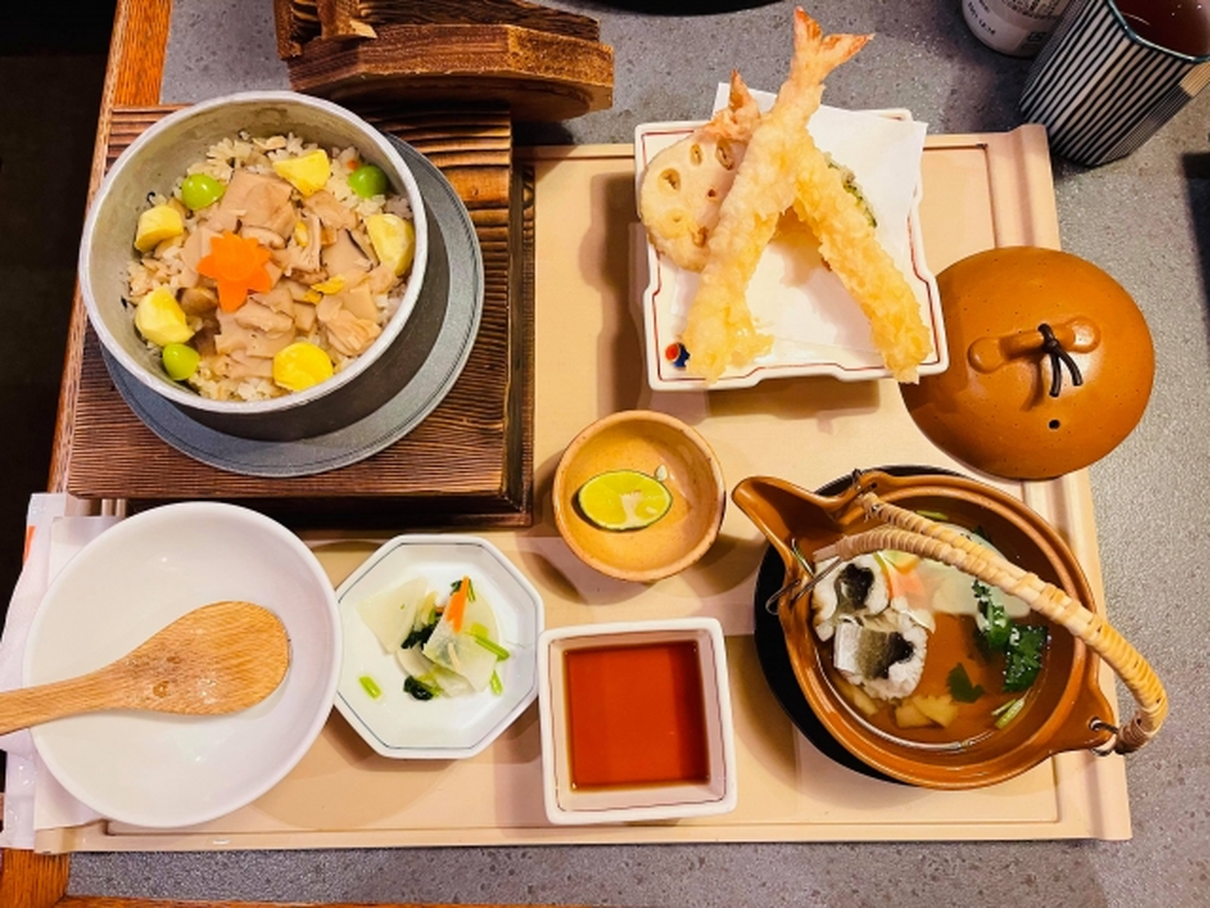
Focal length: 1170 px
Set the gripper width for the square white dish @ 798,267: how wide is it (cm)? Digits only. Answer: 13.2
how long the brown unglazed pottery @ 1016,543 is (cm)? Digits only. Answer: 16.2
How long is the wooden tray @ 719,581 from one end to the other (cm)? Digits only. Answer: 50.8
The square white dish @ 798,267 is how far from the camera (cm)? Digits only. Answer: 49.9
